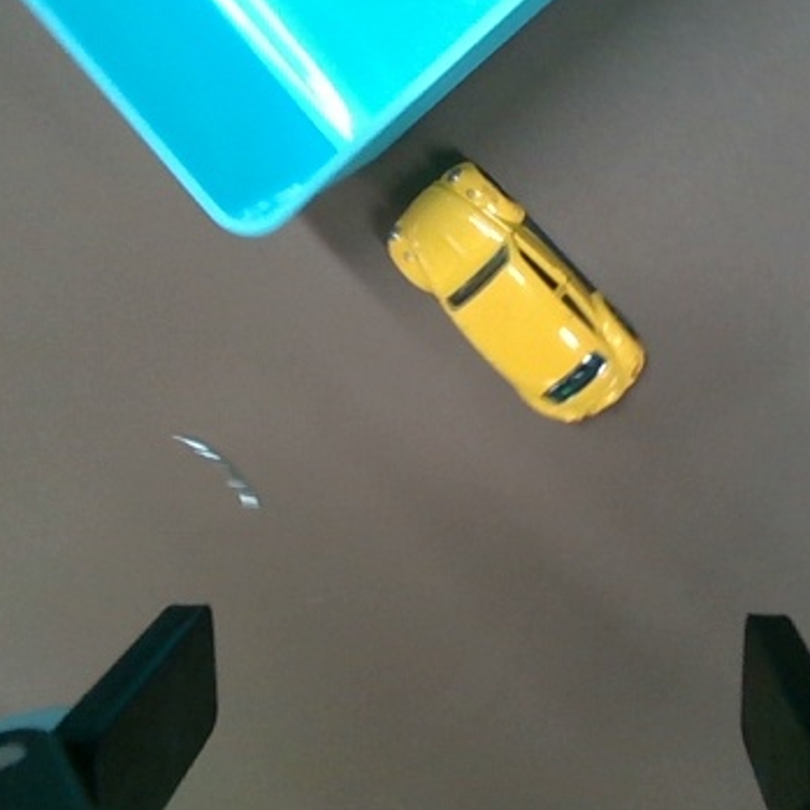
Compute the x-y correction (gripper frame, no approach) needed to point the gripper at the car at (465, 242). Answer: Left 15 mm, then up 77 mm.
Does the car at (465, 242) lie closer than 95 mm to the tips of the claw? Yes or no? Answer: No.
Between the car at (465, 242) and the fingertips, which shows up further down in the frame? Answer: The fingertips.
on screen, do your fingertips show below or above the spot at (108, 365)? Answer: Below.
